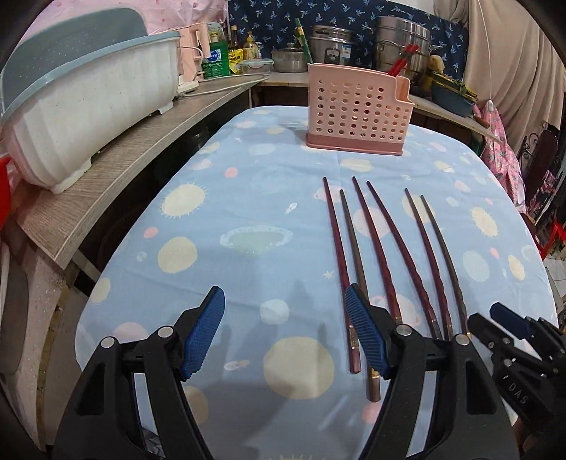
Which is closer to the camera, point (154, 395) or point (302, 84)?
point (154, 395)

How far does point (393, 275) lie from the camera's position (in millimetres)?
189

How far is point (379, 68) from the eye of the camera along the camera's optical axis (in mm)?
722

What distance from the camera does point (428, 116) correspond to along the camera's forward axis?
68.6 cm

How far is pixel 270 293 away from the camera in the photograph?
18.3 cm

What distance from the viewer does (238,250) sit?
21.4 centimetres

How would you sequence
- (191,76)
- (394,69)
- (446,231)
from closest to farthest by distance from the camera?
(446,231) → (394,69) → (191,76)

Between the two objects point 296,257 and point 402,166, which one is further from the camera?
point 402,166

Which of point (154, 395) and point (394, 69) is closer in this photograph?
point (154, 395)

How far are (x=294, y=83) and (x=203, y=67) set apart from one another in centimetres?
36.9

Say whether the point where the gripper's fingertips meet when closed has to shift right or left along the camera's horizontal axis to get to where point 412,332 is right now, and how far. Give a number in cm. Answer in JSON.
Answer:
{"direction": "right", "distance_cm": 5.1}

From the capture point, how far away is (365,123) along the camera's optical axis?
0.310 metres

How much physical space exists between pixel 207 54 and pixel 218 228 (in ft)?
2.268

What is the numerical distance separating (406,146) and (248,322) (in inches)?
16.83

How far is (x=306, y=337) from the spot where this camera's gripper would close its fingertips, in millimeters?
59

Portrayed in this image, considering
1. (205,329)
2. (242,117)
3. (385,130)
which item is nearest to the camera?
(205,329)

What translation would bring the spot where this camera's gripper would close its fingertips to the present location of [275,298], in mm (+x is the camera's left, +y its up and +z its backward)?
(7, -24, -49)

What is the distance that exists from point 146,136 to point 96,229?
0.358 meters

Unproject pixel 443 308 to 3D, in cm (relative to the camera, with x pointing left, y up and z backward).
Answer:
(-15.4, -7.6, -15.7)

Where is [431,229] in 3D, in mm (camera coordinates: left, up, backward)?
(-183, 0, -226)

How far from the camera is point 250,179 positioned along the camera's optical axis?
0.954ft

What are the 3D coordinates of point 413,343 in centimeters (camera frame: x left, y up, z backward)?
(-4.9, -4.3, -6.2)

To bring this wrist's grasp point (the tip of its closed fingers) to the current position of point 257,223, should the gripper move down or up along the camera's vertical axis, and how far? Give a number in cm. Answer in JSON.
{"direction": "up", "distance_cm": 4.1}

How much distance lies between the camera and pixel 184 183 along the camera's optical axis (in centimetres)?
29.3

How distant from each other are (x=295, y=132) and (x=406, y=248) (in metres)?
0.300

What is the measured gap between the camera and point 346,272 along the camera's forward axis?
0.630ft

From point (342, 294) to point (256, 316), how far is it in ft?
0.251
